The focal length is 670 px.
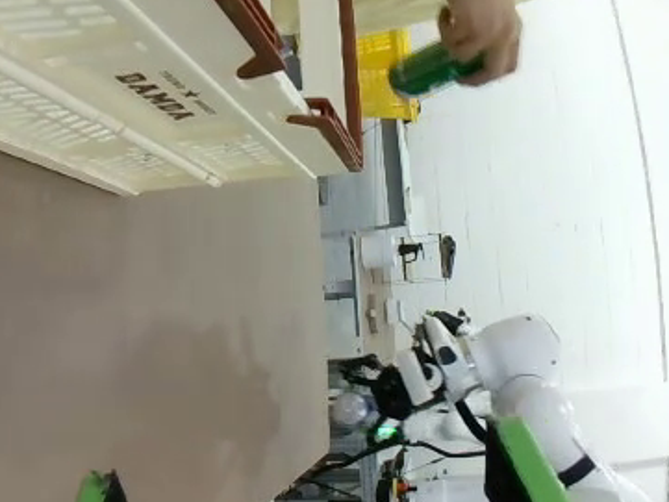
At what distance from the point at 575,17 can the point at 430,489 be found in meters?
3.556

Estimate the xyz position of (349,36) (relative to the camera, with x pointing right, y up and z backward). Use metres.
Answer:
(0.014, 0.174, -0.527)

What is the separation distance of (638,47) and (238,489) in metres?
4.761

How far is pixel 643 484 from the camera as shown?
435.4 cm

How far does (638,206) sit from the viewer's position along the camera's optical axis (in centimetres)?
449.0

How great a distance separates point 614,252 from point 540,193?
686 mm

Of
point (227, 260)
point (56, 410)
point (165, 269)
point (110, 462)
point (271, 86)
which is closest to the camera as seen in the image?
point (271, 86)

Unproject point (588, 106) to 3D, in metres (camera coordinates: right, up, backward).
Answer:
(1.860, 1.046, -4.601)

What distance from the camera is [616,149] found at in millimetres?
4545

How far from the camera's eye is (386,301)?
3.228 metres

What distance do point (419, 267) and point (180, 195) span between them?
247.9cm

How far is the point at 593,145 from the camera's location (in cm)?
459.2

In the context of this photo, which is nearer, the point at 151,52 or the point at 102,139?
the point at 151,52

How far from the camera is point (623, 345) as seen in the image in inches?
176.52

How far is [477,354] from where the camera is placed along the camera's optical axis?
3.105 feet

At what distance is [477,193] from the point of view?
188.80 inches

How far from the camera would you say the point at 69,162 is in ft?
1.422

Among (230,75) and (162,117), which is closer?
(230,75)

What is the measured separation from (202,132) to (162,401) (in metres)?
0.303

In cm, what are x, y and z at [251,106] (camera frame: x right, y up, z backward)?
(-4.3, 7.6, -34.7)

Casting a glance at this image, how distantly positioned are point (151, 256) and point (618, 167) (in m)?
4.558

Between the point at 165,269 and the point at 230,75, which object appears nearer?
the point at 230,75

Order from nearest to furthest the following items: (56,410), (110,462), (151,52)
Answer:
(151,52), (56,410), (110,462)
